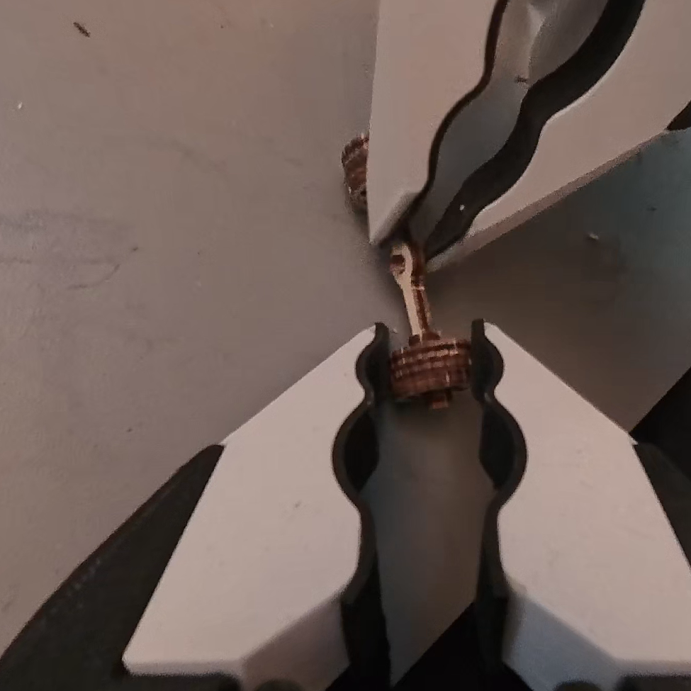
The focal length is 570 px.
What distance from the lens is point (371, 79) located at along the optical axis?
173mm

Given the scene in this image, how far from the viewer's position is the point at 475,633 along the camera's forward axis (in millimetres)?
148

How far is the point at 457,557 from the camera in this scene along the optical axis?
15.0cm

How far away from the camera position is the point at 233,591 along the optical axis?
71 millimetres

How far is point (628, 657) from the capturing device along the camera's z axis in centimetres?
5.6

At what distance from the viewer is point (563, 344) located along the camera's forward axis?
0.180 metres

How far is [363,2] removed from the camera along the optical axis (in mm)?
178

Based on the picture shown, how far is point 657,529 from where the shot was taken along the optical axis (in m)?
0.071

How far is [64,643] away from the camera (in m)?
0.068
